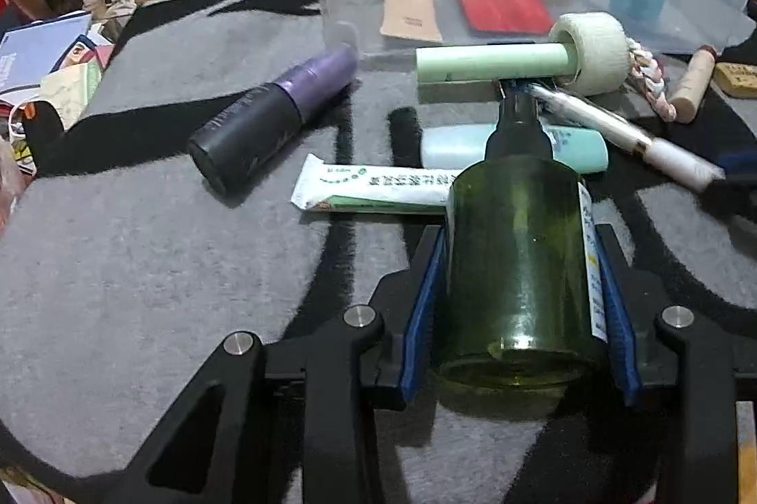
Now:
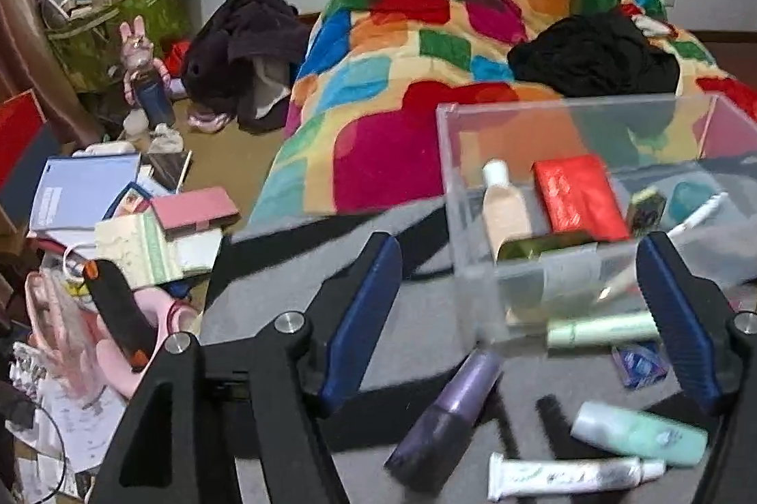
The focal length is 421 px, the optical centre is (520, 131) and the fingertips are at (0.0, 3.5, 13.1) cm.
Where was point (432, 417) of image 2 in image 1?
[254, 94]
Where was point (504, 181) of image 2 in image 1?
out of view
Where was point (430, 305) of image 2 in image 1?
[307, 33]
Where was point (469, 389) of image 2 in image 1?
[309, 75]
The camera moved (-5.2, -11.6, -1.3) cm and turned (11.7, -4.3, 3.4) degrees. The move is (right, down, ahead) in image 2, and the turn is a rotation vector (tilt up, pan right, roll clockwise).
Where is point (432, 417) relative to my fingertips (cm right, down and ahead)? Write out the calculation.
Match in image 1: (254, 94)
Lens distortion: too large to triangulate
Depth ≈ 16.3 cm
Right of the camera ≈ -4.2 cm
Down from the camera ≈ 13.7 cm
From the fingertips = (right, down, depth) - fingertips = (-4.2, 13.7, 16.3) - (0.0, 3.5, 13.1) = (-4.2, 10.2, 3.2) cm
Between the fingers? no
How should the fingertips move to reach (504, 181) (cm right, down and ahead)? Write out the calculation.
Match in image 1: out of view, so can't triangulate
Depth ≈ 32.9 cm
Right of the camera = (x - centre x) · depth / focal length = (504 - 520) · 32.9 / 421 = -1.3 cm
Down from the camera = (y - centre y) · depth / focal length = (181 - 131) · 32.9 / 421 = 3.9 cm
From the fingertips = (right, down, depth) - fingertips = (-1.3, 3.9, 32.9) - (0.0, 3.5, 13.1) = (-1.3, 0.4, 19.8) cm
Between the fingers? no
